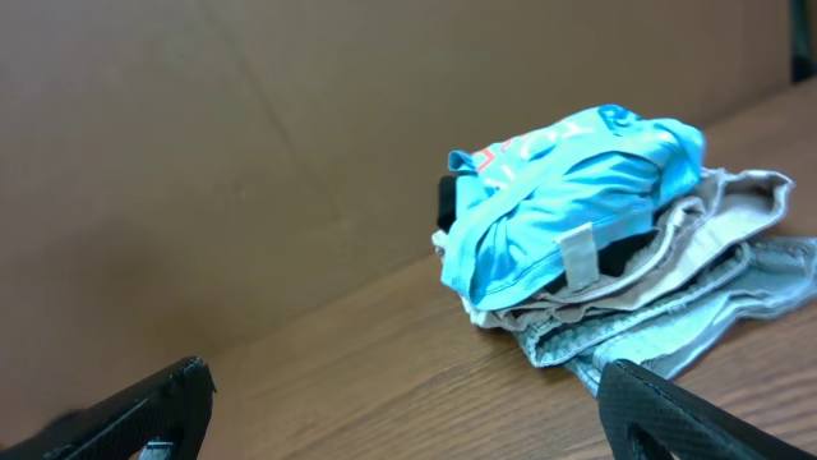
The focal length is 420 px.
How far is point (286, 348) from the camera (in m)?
0.61
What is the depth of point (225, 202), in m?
0.59
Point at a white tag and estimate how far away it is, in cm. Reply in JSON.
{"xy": [577, 244], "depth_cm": 29.8}
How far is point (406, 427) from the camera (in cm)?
37.5
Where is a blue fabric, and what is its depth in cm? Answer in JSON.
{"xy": [603, 166], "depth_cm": 30.3}
